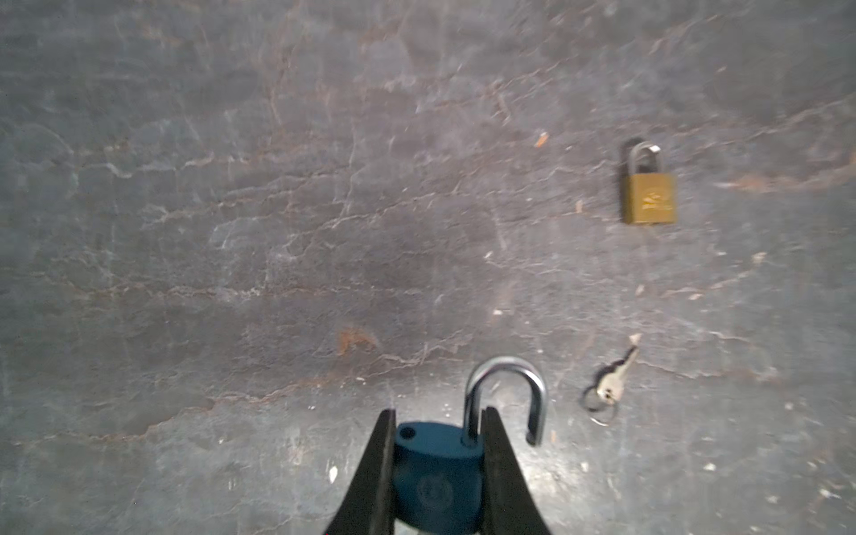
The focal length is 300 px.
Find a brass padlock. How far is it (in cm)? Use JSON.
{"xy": [649, 188], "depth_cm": 15.7}
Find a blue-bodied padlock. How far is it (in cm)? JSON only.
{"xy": [438, 476], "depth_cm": 6.8}
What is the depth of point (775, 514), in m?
0.164
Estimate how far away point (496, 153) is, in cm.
16.1
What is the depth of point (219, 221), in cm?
14.5
